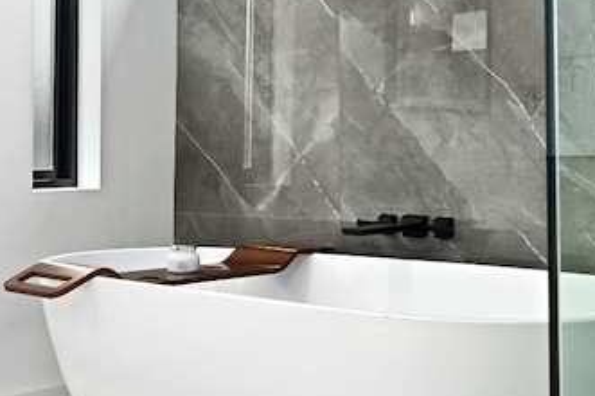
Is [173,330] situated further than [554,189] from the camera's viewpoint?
Yes

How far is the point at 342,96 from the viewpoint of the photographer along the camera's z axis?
3.13m

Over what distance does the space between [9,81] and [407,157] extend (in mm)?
1277

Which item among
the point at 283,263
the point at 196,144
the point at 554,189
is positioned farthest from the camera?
the point at 196,144

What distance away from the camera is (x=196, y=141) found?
3.59 m

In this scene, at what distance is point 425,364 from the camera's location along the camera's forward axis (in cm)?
181

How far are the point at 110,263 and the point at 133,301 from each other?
73 cm

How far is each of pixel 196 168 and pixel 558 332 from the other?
7.55 feet

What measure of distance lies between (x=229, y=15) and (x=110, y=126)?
1.90ft

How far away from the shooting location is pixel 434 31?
2.88 meters

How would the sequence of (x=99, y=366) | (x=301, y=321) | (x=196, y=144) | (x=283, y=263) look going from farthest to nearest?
(x=196, y=144)
(x=283, y=263)
(x=99, y=366)
(x=301, y=321)

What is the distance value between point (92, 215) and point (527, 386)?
198cm

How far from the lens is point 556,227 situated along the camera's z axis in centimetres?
140

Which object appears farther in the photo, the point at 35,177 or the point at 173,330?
the point at 35,177

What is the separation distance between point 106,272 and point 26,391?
994mm

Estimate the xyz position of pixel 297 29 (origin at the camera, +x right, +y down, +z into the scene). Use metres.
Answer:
(0.00, -0.56, 3.26)

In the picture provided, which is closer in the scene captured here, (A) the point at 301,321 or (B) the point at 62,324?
(A) the point at 301,321

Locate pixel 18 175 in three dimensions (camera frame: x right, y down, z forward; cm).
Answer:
(-89, -7, 314)

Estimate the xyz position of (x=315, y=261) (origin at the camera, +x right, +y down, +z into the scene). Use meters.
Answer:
(0.05, 0.19, 2.96)

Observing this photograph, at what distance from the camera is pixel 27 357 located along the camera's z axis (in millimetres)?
3201

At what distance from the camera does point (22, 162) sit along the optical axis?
3147 millimetres

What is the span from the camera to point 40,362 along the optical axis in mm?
3239

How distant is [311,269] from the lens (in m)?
2.96
